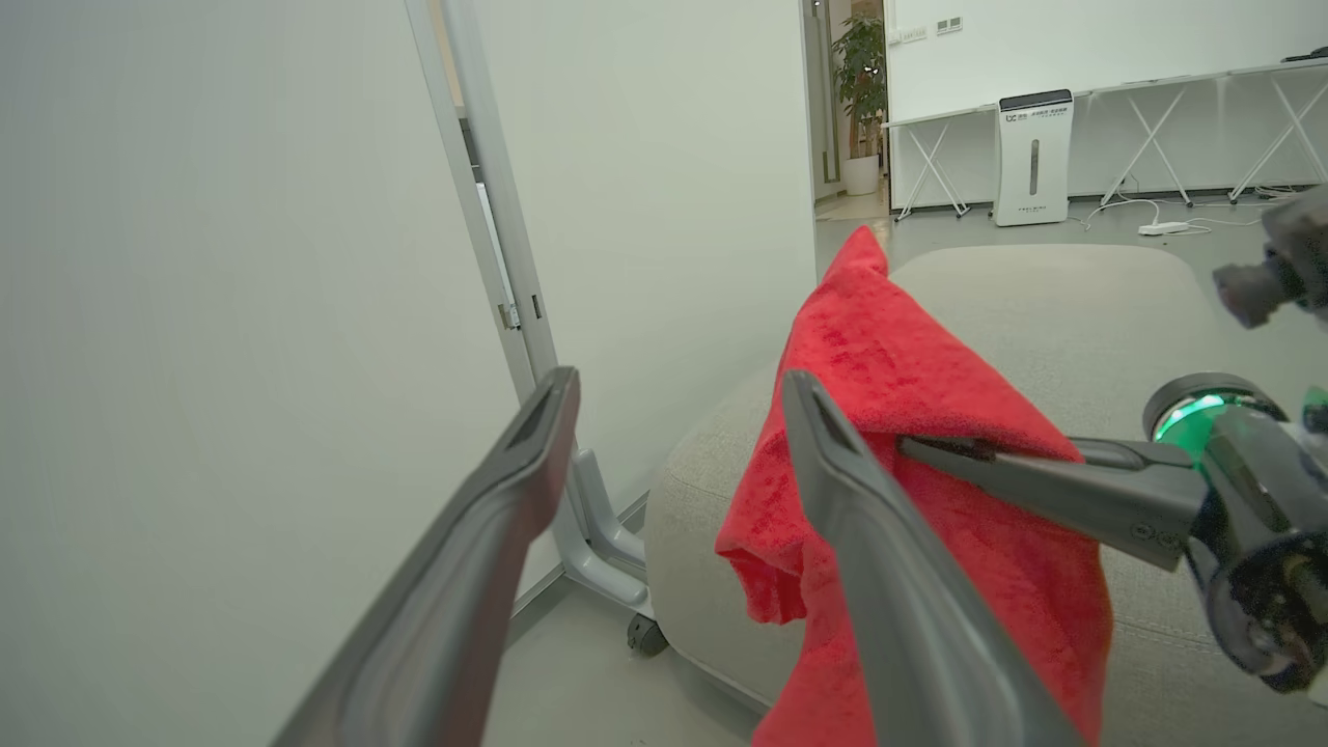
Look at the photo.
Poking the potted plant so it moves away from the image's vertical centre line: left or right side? Left.
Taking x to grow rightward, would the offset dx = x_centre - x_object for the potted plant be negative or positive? Negative.
